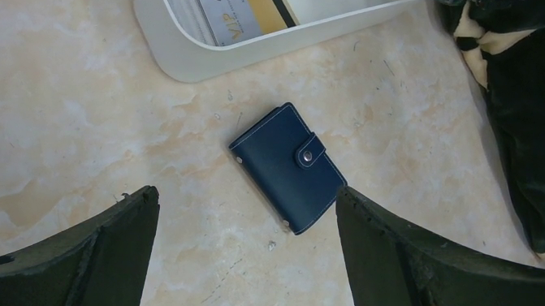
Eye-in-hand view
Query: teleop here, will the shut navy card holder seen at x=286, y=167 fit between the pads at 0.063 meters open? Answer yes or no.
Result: No.
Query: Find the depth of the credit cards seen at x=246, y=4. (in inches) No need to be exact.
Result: 14 inches.
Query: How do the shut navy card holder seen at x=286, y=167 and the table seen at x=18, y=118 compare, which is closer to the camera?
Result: The table.
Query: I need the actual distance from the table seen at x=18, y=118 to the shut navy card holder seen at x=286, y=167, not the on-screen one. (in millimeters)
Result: 219 millimeters.
